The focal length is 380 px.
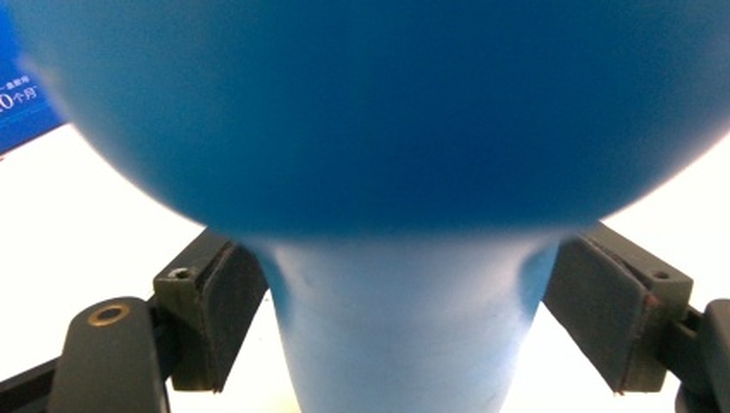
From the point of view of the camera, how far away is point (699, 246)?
17.5 centimetres

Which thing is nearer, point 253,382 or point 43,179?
point 253,382

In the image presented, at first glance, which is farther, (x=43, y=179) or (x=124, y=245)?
(x=43, y=179)

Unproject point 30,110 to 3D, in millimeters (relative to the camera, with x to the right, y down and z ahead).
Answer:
(-238, -68, 264)

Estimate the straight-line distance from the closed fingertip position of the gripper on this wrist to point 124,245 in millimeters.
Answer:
163

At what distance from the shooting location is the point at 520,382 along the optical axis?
0.463ft

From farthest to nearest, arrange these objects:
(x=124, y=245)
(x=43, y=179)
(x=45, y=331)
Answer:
(x=43, y=179) > (x=124, y=245) > (x=45, y=331)

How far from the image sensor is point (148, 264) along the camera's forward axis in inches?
7.46

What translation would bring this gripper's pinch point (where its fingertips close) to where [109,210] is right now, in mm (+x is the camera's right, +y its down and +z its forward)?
(-158, -4, 106)

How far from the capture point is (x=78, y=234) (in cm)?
20.6

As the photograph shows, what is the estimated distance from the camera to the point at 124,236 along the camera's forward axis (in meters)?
0.203

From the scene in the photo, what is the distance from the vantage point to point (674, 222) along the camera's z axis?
0.611ft

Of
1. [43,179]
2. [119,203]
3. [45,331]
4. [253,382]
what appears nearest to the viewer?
[253,382]

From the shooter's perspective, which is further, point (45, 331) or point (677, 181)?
point (677, 181)

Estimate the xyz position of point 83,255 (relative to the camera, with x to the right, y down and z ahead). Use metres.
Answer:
(-0.148, 0.026, 0.196)

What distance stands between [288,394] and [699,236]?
203 millimetres

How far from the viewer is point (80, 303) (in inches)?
6.93

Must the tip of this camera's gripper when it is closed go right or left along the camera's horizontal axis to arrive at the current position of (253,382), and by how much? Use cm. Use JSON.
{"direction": "left", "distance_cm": 5.2}

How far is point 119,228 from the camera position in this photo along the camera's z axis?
0.208 m

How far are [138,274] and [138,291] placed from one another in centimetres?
1.1

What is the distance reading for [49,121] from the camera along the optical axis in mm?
276

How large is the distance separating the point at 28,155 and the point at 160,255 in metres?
0.159

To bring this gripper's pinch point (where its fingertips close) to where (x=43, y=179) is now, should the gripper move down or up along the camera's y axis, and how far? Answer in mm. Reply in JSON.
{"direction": "up", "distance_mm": 24}

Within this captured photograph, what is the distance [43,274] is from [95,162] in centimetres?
9.0

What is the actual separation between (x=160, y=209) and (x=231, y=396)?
0.122 metres

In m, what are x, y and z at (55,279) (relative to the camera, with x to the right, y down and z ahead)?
(-0.155, 0.037, 0.187)

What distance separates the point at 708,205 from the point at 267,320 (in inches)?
8.95
